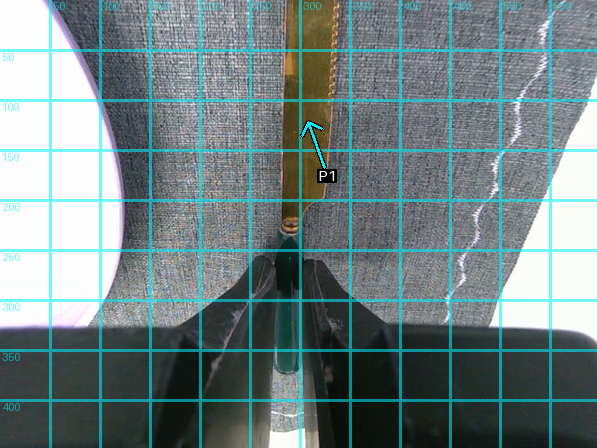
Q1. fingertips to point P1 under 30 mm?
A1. No

